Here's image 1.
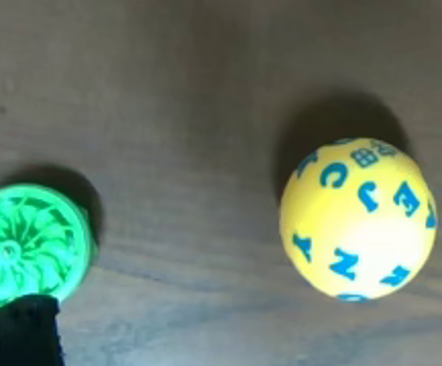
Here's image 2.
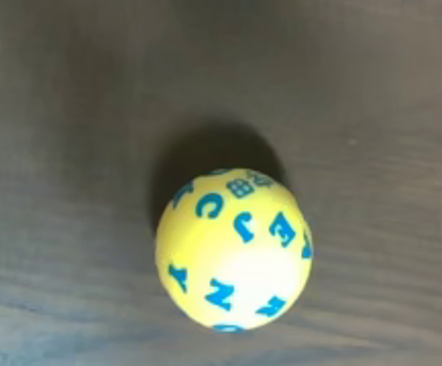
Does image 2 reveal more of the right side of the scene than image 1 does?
yes
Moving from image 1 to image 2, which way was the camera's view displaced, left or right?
right
